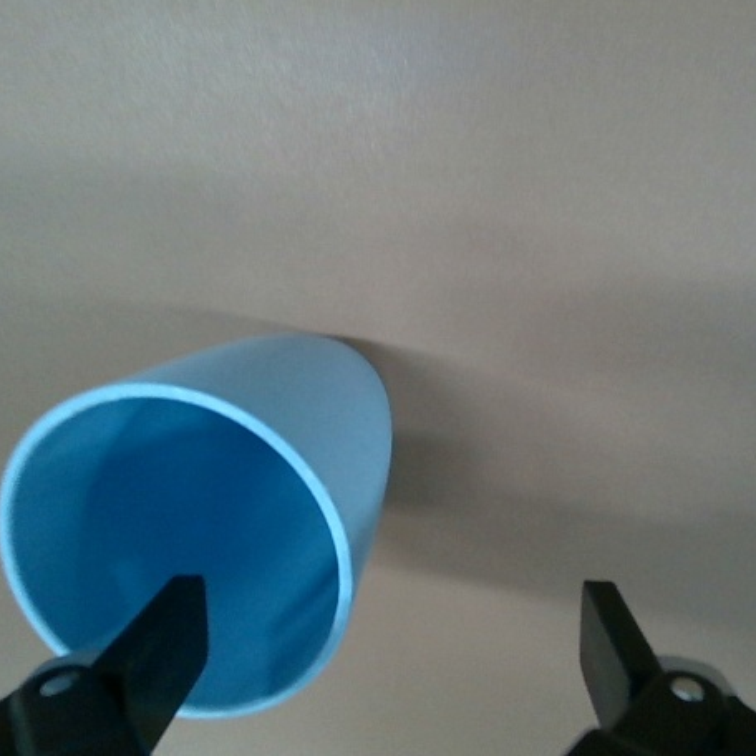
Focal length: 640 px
In the direction the gripper is pointing, how far off is the light-blue cup at (126, 503)?
Answer: 1.0 cm
In this wrist-cam shot, is the light-blue cup at (126, 503) right of the fingers?
A: Yes B: No
Answer: B
